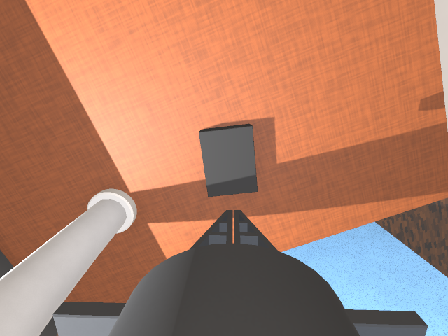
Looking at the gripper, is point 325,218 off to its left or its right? Right, as far as I can tell.
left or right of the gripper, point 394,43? It's right for point 394,43.
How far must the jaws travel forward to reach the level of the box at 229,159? 21.8cm.
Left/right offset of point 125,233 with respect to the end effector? 22.4cm left, roughly.
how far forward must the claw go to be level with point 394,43 Roughly 27.6cm ahead of the tips.
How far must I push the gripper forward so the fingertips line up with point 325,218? 27.5cm more.
